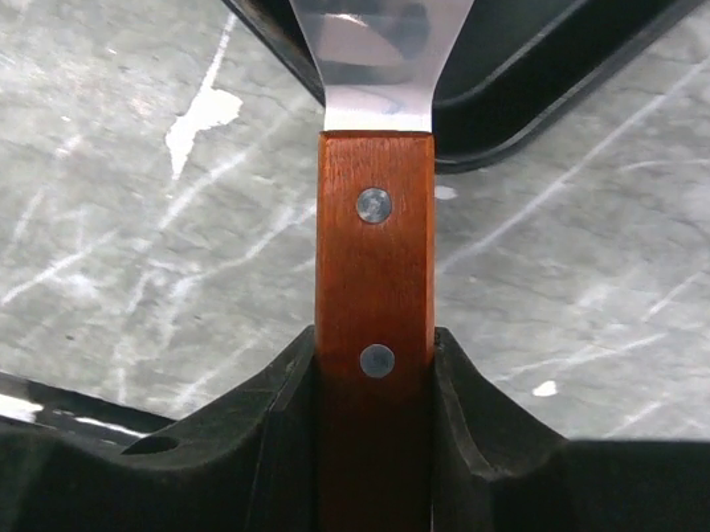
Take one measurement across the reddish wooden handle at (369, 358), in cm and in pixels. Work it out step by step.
Actual span ≈ 2.3 cm
Opposite edges: (317, 358), (432, 358)
Apparent span = 432 - 317 = 115 px
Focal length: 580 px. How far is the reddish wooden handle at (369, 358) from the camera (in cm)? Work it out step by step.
Distance = focal length * actual span / apparent span = 580 * 2.3 / 115 = 11.6 cm
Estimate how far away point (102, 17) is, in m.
0.16
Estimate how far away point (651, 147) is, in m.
0.20
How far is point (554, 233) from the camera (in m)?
0.21
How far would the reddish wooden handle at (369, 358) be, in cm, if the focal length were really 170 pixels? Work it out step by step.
Distance = focal length * actual span / apparent span = 170 * 2.3 / 115 = 3.4 cm
